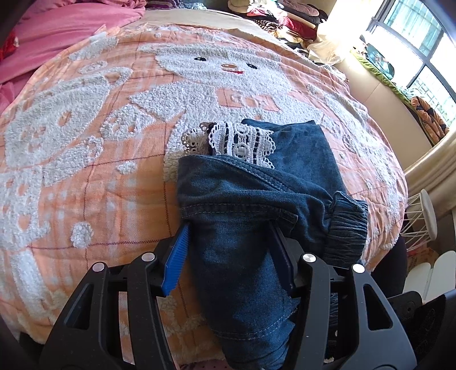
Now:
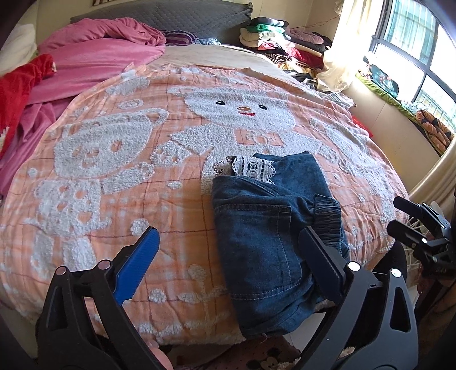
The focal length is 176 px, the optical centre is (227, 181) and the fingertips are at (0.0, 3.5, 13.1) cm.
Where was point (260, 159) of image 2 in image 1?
[253, 127]
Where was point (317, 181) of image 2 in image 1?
[327, 162]
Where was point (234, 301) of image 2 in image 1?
[220, 338]
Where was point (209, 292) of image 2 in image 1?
[182, 324]
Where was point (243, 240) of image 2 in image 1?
[228, 260]
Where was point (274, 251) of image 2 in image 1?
[273, 272]
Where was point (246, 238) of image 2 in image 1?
[232, 257]
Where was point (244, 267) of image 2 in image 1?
[232, 298]
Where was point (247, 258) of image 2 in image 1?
[236, 286]
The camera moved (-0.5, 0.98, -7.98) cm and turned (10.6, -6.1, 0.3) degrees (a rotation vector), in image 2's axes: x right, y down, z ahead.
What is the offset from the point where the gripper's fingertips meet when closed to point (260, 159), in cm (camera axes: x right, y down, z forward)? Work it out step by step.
In image 1: (253, 127)
Lens distortion: small
Corrected for the turn = (253, 127) rotated by (-10.6, 6.1, -0.3) degrees = (271, 160)
Disparity in x = 271 - 260 = 11 px
Pixels from centre = 271 - 227 = 44 px
Depth = (focal length * move right - pixels from centre * move ahead) / disparity = (176 * (-0.5) - 44 * (-7.98)) / 11 = (-88 - (-351.12)) / 11 = 263.12 / 11 = 23.9 cm
Right of the camera = (x - centre x) * depth / focal length = (260 - 227) * 23.9 / 176 = 4.5 cm
Down from the camera = (y - centre y) * depth / focal length = (159 - 181) * 23.9 / 176 = -3.0 cm
From the fingertips = (right, down, depth) - fingertips = (4.5, -3.0, 23.9) - (0.0, 3.5, 13.1) = (4.5, -6.5, 10.8) cm
Between the fingers? no
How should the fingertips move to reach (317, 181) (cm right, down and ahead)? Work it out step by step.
In image 1: (327, 162)
Lens distortion: large, but it has little effect on this depth
Corrected for the turn = (327, 162) rotated by (-10.6, 6.1, -0.3) degrees = (353, 194)
Disparity in x = 353 - 317 = 36 px
Pixels from centre = 353 - 227 = 126 px
Depth = (focal length * move right - pixels from centre * move ahead) / disparity = (176 * (-0.5) - 126 * (-7.98)) / 36 = (-88 - (-1005.48)) / 36 = 917.48 / 36 = 25.5 cm
Right of the camera ~ 14.4 cm
Down from the camera ~ 0.0 cm
From the fingertips = (right, down, depth) - fingertips = (14.4, 0.0, 25.5) - (0.0, 3.5, 13.1) = (14.4, -3.5, 12.4) cm
Between the fingers? no
